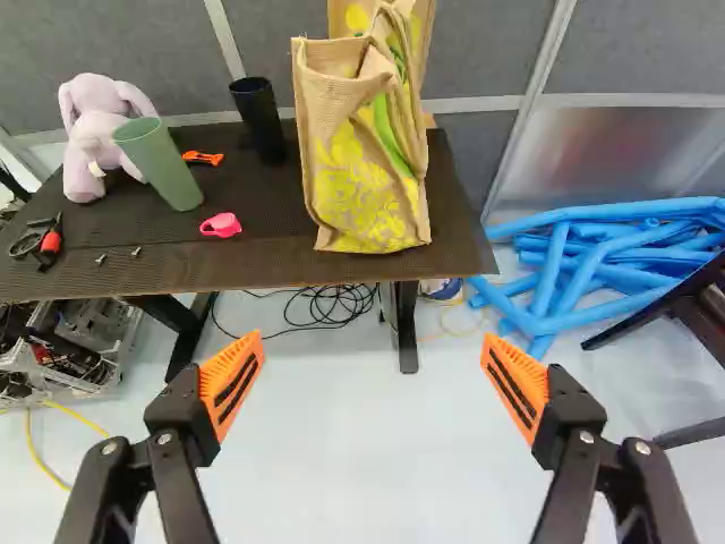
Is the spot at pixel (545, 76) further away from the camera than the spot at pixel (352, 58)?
Yes.
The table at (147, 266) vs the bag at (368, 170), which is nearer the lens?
bag
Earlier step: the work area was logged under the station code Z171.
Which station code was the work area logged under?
Station code Z171
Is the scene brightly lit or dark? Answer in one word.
Bright
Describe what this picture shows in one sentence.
Two orange-tipped gripper fingers face a dark table holding a plush toy, cups, a patterned bag and small items, with blue foam tubes piled on the floor to the right.
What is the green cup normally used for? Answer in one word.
Drinking
